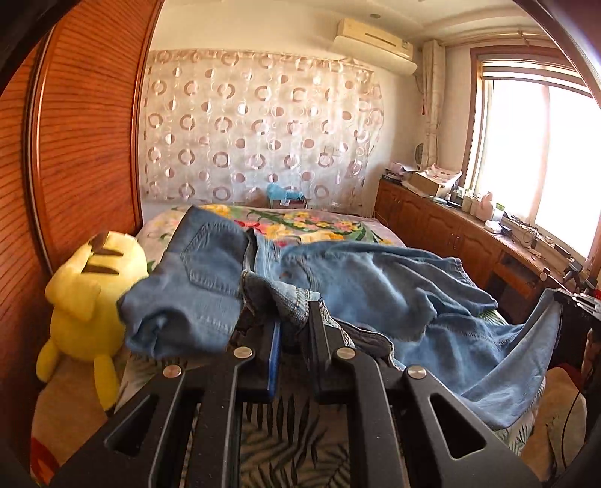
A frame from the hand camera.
| camera depth of the spot at (311, 304) | 0.11 metres |
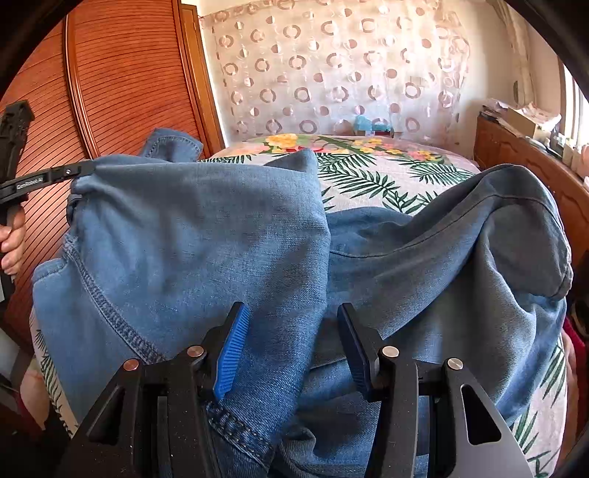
| camera depth of the spot at (189, 120) | 1.04 metres |
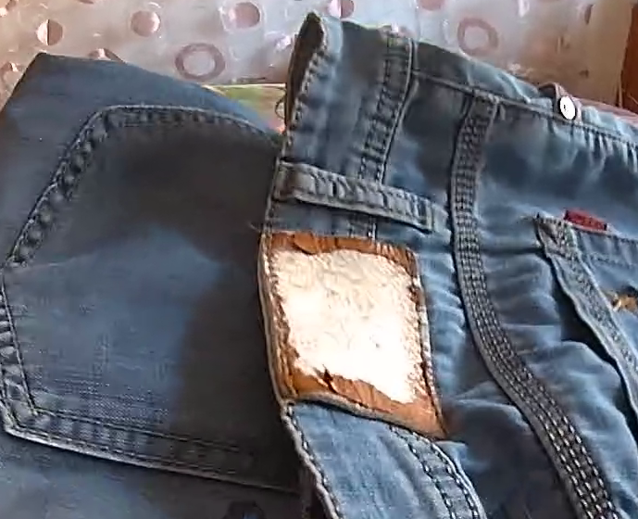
| camera depth of the spot at (64, 488) | 0.11 metres |
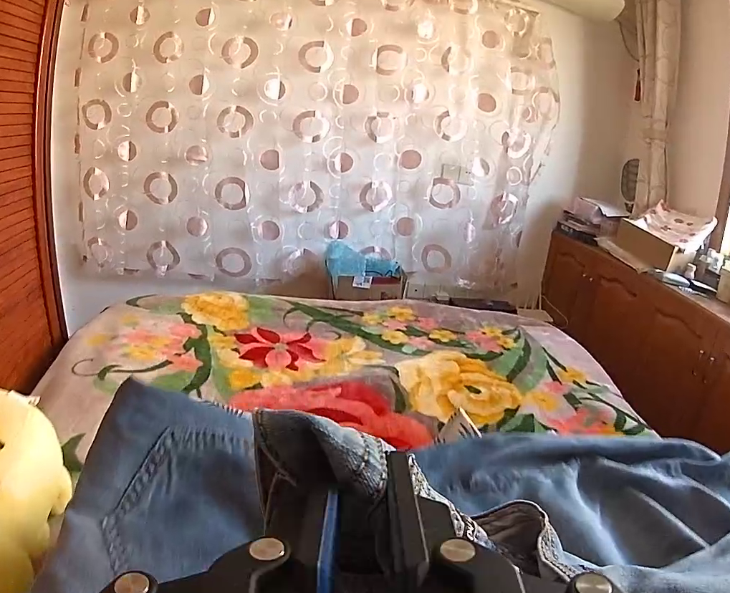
| camera depth of the spot at (465, 185) | 1.93 metres |
